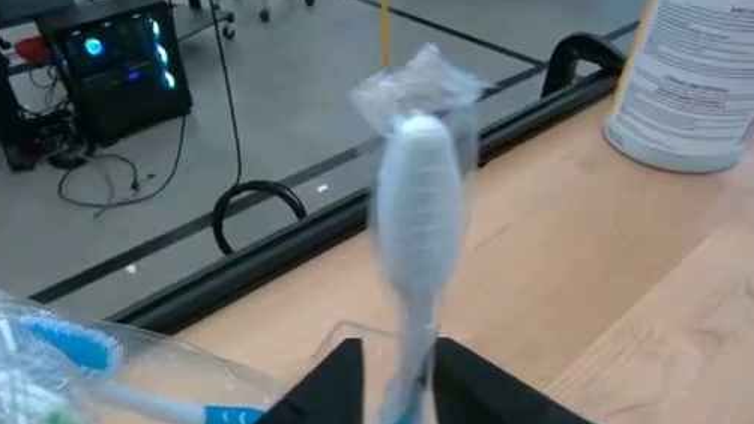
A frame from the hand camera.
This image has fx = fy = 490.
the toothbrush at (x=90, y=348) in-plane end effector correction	2.4 inches left, then 0.3 inches up
